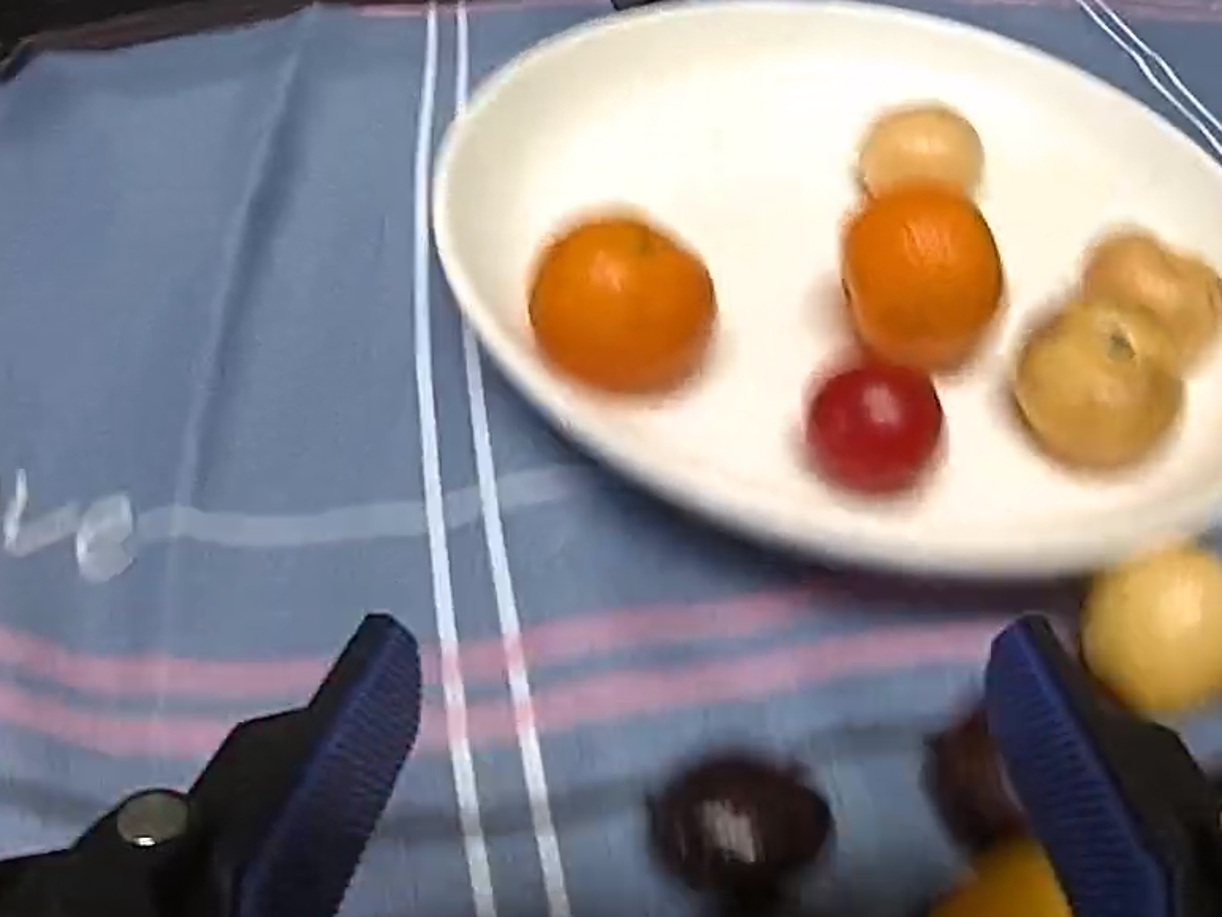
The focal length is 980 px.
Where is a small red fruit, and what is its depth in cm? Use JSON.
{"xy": [871, 425], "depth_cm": 20.6}
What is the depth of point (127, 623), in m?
0.178
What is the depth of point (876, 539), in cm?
17.5
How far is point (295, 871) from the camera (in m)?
0.073
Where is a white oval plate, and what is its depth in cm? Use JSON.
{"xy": [702, 97], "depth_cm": 32.8}
